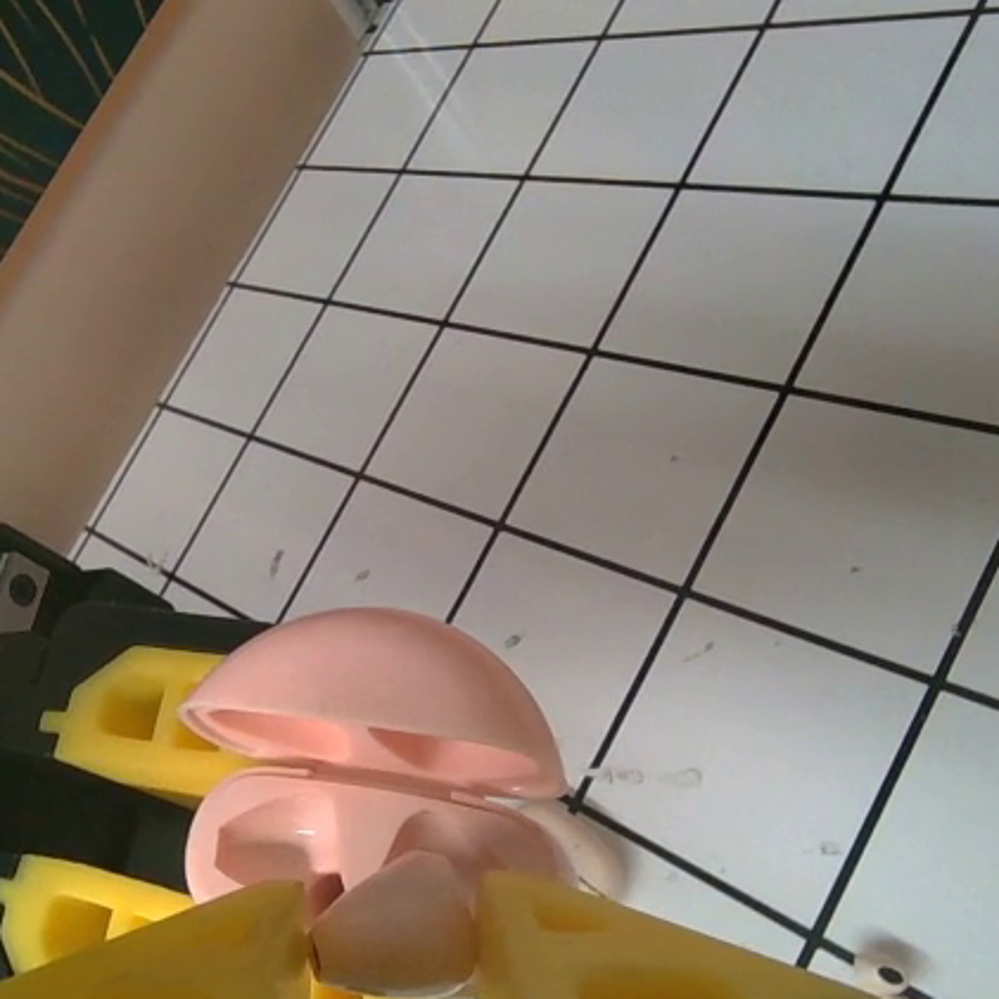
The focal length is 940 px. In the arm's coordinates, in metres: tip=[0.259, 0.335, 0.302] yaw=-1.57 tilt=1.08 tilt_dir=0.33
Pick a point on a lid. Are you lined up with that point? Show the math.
Lid: at (361, 689)
Spot straight below the gripper: (390, 925)
Offset right in the image ≈ 0.000 m
Offset up in the image ≈ 0.024 m
Image right, in the arm's axes = (cos(yaw), sin(yaw)) = (cos(-1.57), sin(-1.57)) = (0.001, -1.000)
Image up, in the arm's axes = (-sin(yaw), cos(yaw)) = (1.000, 0.001)
Move = offset right · image right + offset up · image up = 0.000 · (0.001, -1.000) + 0.024 · (1.000, 0.001) = (0.024, 0.000) m
Target = tip + move = (0.259, 0.335) + (0.024, 0.000) = (0.283, 0.335) m
Length of the move = √(0.024² + 0.000²) = 0.024 m
Lined up (within 0.02 m)? 0.024 ≥ 0.02, so no
